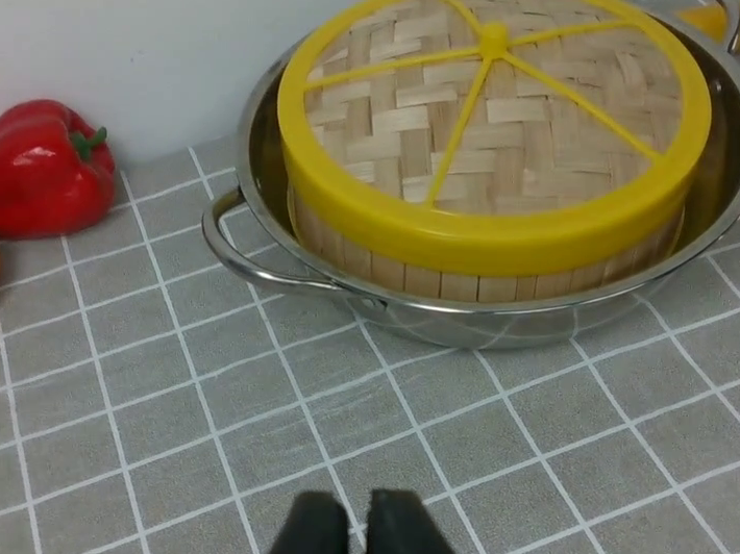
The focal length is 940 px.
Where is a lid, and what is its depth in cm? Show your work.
Pixel: (494, 99)
Edge pixels: (280, 126), (709, 126)
Size in the image = 709 - 280 = 429 px
Physical size ~ 21.1 cm
Depth = focal length * physical size / size in the image = 940 * 21.1 / 429 = 46.2 cm
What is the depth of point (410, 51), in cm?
48.9
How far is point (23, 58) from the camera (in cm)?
55.7
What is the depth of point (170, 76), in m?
0.604
